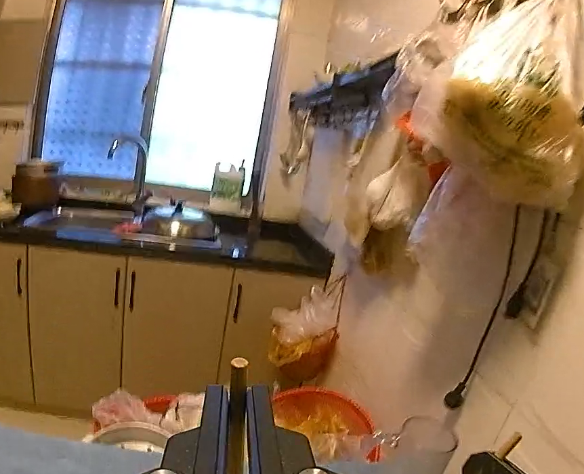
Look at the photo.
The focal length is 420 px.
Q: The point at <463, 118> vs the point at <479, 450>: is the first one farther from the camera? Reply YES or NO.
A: NO
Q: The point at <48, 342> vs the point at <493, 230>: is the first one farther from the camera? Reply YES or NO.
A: YES
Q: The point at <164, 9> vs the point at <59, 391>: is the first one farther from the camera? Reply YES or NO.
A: YES
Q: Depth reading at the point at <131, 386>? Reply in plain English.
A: The camera is 143 cm from the point at <131, 386>.
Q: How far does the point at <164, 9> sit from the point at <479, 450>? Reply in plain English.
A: Roughly 207 cm in a straight line.
